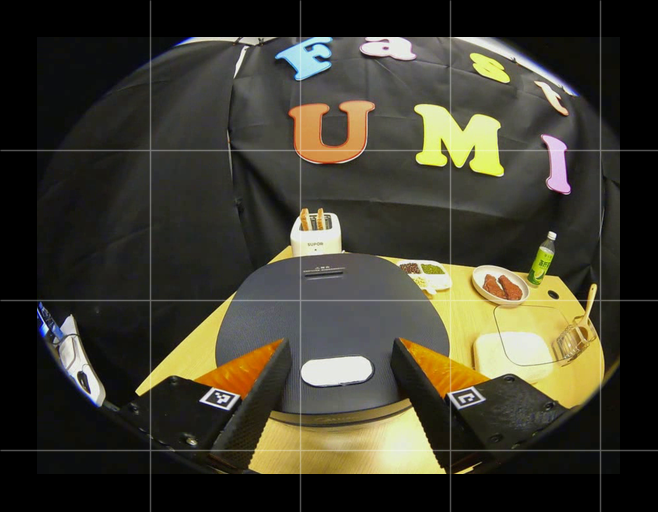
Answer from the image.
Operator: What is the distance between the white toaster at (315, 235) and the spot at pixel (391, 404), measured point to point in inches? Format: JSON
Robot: {"value_in": 17.5}
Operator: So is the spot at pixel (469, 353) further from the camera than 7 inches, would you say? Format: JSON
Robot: {"value": true}
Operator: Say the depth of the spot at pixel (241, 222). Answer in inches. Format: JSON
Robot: {"value_in": 35.3}
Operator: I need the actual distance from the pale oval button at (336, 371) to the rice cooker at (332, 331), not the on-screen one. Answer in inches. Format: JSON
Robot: {"value_in": 1.7}
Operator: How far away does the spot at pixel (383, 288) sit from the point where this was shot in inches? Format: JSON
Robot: {"value_in": 8.4}
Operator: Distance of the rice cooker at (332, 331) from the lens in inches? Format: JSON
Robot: {"value_in": 6.4}
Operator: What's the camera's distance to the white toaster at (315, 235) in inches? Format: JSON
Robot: {"value_in": 19.8}
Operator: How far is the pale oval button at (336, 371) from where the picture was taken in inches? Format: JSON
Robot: {"value_in": 4.9}
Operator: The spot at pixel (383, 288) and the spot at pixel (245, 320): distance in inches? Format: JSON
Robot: {"value_in": 5.7}
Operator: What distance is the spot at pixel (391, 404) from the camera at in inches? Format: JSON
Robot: {"value_in": 3.8}
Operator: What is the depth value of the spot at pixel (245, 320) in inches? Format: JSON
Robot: {"value_in": 6.9}
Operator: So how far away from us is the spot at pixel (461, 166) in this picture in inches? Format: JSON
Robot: {"value_in": 23.5}
